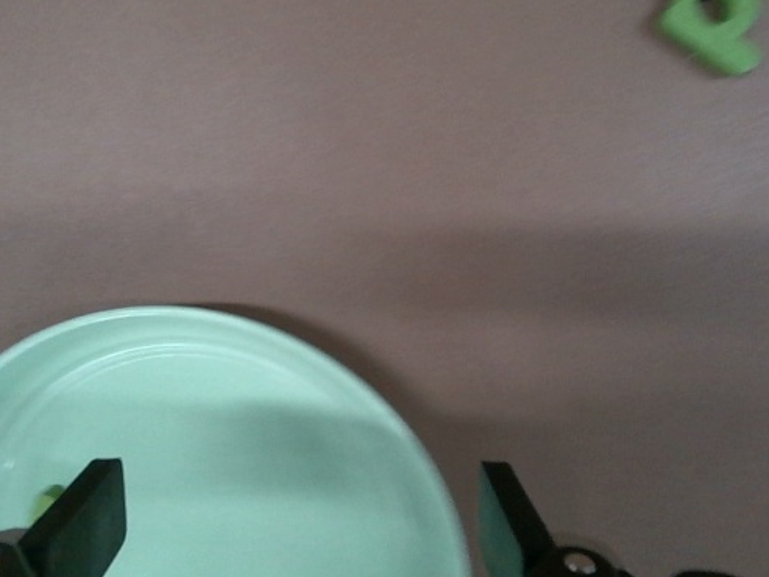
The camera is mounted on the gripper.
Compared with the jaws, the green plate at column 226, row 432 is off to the left.
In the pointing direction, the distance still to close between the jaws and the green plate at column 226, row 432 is 5.6 cm.
